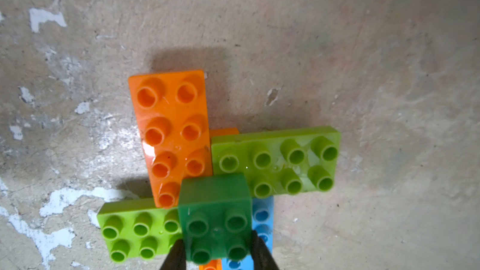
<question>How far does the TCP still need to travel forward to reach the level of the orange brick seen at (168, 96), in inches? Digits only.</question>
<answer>0.9</answer>
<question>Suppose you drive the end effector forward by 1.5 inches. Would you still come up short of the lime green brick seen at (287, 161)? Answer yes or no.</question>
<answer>No.</answer>
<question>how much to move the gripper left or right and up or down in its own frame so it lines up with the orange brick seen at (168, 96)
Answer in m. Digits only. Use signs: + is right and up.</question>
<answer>[-0.021, 0.063]</answer>
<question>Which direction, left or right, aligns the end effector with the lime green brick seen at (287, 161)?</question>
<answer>right</answer>
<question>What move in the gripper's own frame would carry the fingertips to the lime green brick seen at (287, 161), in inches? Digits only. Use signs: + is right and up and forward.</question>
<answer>[1.3, 1.3, 0.7]</answer>
